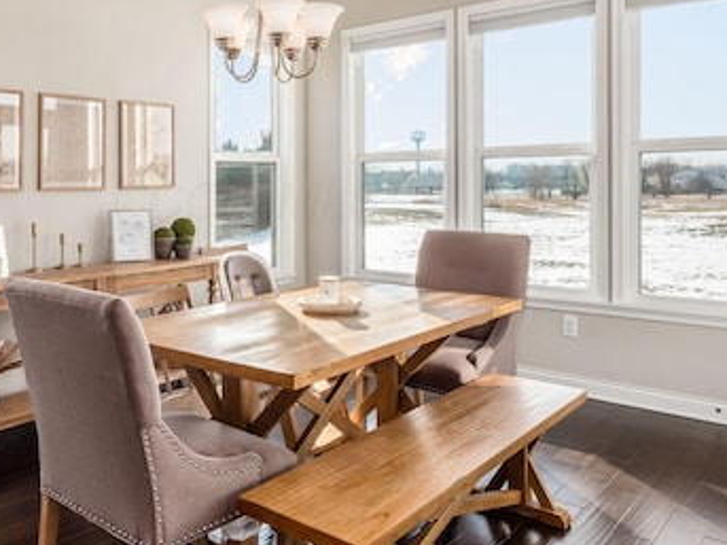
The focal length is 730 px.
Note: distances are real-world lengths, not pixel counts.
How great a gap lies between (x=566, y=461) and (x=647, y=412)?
0.98 metres

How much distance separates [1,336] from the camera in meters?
3.49

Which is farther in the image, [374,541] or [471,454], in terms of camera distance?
[471,454]

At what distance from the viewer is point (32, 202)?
358cm

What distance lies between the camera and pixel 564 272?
14.9 ft

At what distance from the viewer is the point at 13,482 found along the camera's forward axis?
294 cm

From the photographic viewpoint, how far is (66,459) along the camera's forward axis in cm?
189

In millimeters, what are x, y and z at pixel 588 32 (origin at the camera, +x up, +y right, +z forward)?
(1377, 1261, 4301)

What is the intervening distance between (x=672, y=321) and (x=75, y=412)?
10.9 ft

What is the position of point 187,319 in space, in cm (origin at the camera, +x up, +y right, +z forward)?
(-17, -64, 259)

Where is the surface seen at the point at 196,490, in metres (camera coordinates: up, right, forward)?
(-0.53, -0.42, 1.81)

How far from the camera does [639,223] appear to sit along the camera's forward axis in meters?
4.28

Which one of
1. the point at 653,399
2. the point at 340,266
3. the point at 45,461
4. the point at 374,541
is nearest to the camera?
the point at 374,541

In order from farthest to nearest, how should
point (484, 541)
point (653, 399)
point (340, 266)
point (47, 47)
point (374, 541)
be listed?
point (340, 266)
point (653, 399)
point (47, 47)
point (484, 541)
point (374, 541)

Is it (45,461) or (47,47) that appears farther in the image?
(47,47)

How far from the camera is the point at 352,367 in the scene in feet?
7.13

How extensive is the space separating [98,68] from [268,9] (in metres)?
1.81

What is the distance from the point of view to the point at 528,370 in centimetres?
462

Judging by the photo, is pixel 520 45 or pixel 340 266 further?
pixel 340 266

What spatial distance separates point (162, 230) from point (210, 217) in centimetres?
59

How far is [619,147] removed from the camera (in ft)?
13.9

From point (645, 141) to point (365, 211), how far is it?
1911 millimetres

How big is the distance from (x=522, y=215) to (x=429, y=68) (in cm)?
116
